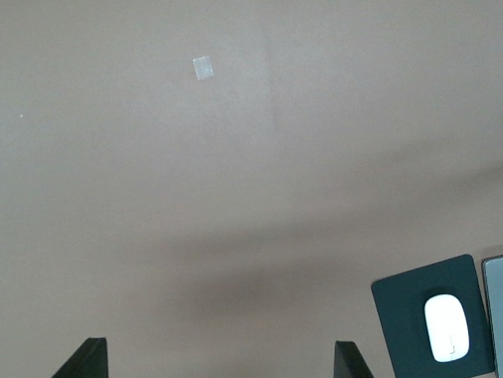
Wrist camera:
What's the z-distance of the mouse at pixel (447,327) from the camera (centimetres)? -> about 59.1 cm
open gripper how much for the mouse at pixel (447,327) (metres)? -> about 0.061 m
